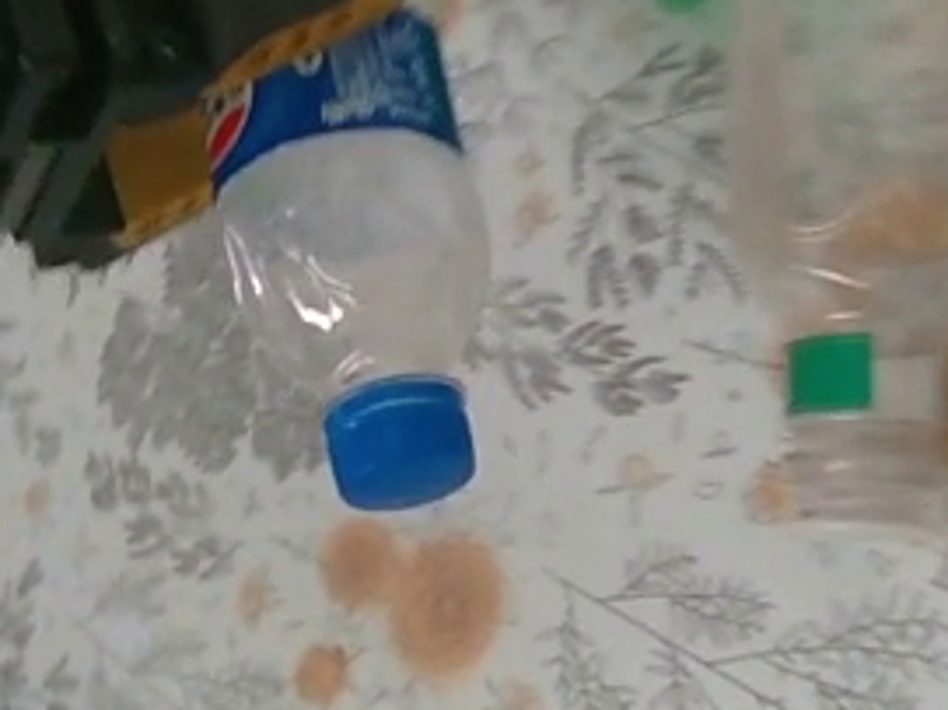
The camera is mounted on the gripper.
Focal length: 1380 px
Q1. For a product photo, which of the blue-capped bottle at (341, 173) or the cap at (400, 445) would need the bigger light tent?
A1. the blue-capped bottle

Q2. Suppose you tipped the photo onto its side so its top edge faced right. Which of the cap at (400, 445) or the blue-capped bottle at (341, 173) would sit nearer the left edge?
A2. the cap

